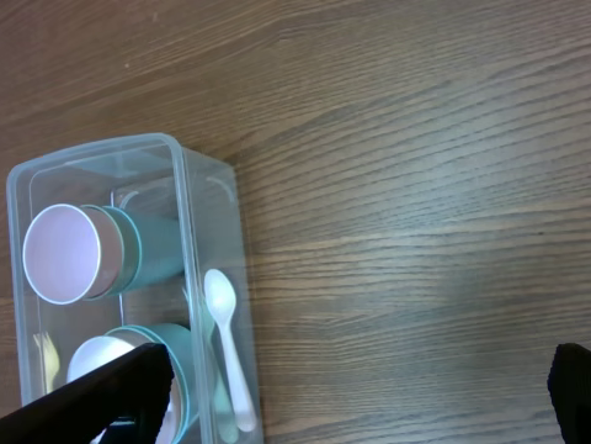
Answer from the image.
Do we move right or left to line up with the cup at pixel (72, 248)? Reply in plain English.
I'm going with left.
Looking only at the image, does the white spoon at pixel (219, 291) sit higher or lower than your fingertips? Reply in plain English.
The white spoon at pixel (219, 291) is higher in the image.
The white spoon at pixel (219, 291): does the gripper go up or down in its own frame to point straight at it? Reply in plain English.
It's down in the gripper's frame.
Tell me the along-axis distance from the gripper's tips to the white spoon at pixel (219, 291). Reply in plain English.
24.4 centimeters.
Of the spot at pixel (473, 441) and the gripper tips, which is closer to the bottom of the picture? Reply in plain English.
The spot at pixel (473, 441) is nearer the bottom of the picture than the gripper tips.
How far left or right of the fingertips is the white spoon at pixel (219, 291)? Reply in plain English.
About 13.0 centimeters left.
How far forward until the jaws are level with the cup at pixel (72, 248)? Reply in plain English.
Still 18.8 centimeters.
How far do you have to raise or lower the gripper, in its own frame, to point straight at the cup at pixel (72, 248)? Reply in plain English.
You'd move 7.1 centimeters down.
